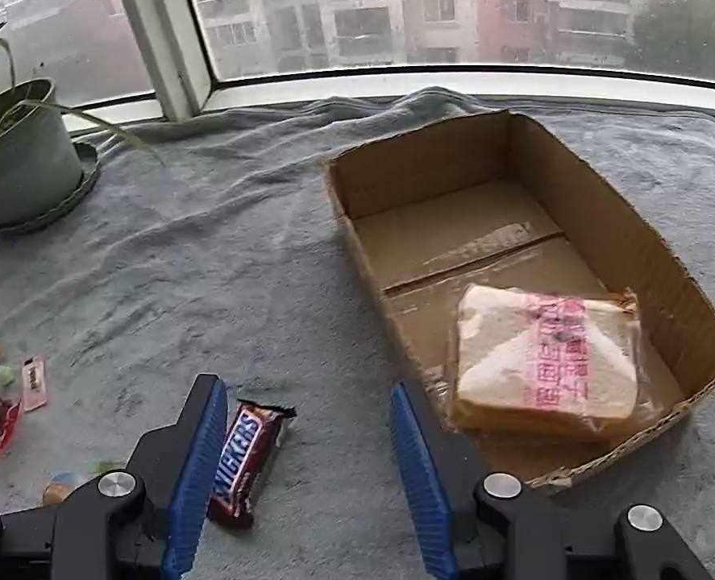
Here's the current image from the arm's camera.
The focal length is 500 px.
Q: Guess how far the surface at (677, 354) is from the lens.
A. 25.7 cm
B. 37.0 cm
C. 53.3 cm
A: A. 25.7 cm
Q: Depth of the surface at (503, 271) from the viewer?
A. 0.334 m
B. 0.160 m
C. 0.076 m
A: A. 0.334 m
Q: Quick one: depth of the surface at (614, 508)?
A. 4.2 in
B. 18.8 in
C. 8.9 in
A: C. 8.9 in
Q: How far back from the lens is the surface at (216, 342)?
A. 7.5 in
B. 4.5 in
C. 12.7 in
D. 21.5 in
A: C. 12.7 in
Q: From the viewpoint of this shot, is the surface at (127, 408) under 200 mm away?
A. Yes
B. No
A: B. No
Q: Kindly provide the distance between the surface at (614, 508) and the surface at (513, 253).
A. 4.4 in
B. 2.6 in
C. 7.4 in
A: C. 7.4 in
